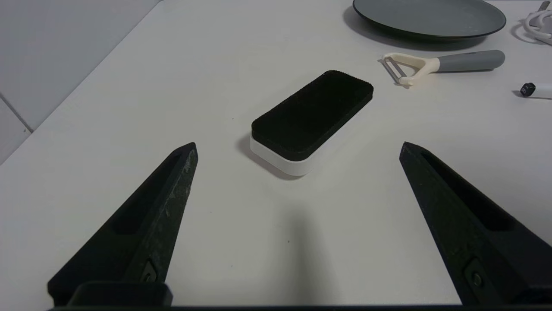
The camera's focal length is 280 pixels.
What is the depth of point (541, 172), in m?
0.230
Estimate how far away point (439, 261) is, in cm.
17.9
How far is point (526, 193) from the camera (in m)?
0.216
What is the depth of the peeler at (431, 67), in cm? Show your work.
Actual span ≈ 13.5 cm
Edge pixels: (386, 69), (499, 66)
Apparent span = sqrt((499 - 386)^2 + (69 - 66)^2) = 113 px
Distance = focal length * actual span / apparent span = 280 * 13.5 / 113 = 33.5 cm
